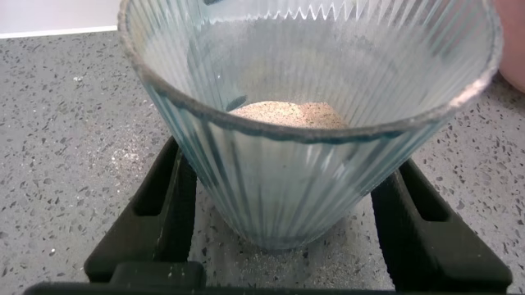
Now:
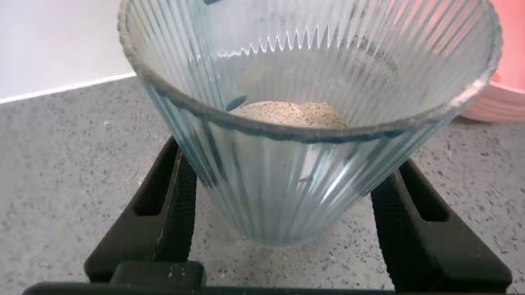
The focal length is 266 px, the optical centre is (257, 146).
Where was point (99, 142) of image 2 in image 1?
[63, 101]
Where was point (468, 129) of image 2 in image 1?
out of view
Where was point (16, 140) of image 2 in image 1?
out of view
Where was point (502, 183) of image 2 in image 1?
out of view
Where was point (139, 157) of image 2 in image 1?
[116, 125]
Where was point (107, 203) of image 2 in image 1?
[57, 183]
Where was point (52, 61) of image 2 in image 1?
out of view
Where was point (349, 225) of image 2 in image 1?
hidden
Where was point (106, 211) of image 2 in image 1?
[54, 195]
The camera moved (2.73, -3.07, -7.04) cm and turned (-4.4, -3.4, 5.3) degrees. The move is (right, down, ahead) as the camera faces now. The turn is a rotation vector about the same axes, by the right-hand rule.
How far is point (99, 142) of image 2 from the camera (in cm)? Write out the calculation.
In image 1: (63, 101)
Lens distortion: small
Corrected for the turn = (63, 101) rotated by (4.4, 3.4, -5.3) degrees = (80, 99)
Parallax in y = 99 - 142 = -43 px
Pixels from centre = 99 - 146 = -47 px
Depth = (focal length * move down - pixels from centre * move ahead) / parallax = (266 * (-3.07) - (-47) * (-7.04)) / (-43) = (-816.62 - 330.88) / (-43) = -1147.5 / (-43) = 26.7 cm
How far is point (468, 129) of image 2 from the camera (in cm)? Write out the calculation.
In image 1: out of view, so can't triangulate
Depth by eye ≈ 22.8 cm
